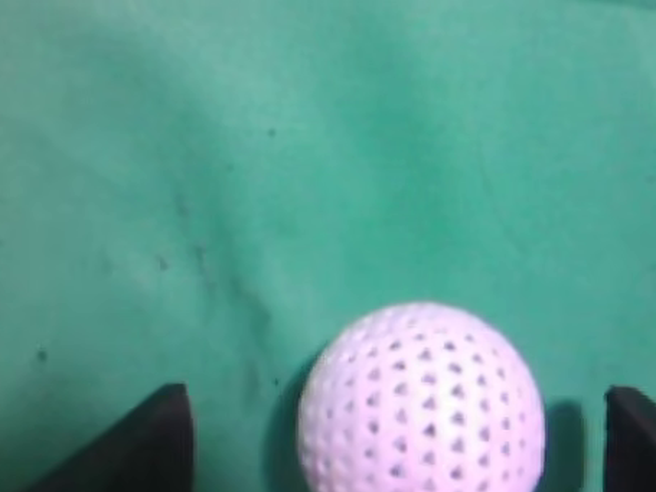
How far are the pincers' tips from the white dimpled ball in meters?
0.020 metres
